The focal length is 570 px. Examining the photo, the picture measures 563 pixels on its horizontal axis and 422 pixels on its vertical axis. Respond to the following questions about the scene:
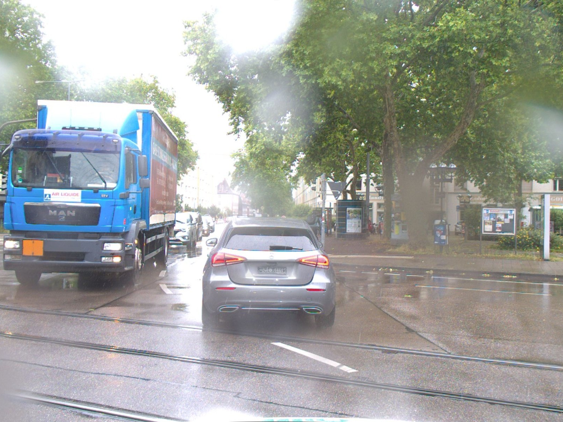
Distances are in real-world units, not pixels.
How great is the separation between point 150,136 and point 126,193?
8.43 feet

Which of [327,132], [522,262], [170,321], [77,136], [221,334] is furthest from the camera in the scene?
[327,132]

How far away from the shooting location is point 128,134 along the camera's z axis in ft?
40.1

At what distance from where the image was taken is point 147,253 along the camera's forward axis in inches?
532

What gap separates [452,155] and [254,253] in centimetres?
2866

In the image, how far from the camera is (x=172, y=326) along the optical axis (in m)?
7.17

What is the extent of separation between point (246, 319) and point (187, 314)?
70 centimetres

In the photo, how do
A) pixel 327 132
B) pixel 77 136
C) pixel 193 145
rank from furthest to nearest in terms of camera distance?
pixel 193 145, pixel 327 132, pixel 77 136

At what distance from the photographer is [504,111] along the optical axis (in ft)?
99.3

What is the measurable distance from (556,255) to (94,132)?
1981 centimetres

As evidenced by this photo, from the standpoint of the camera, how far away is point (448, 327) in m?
7.95

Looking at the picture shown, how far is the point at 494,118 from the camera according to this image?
107 ft

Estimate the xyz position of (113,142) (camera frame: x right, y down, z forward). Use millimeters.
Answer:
(-3231, -1253, 10863)

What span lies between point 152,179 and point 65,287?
3.42 meters

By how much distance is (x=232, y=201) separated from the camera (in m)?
7.00

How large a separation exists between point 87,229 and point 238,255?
16.0ft

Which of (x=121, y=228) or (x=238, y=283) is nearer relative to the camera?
(x=238, y=283)

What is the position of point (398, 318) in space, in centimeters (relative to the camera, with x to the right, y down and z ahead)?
(177, 154, 861)

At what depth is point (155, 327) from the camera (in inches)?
289

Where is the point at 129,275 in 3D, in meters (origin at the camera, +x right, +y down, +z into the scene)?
(-2.91, 1.18, 10.82)

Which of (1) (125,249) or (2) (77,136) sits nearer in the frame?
(1) (125,249)

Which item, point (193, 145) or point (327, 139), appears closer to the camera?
point (327, 139)

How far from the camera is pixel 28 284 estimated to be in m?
11.4
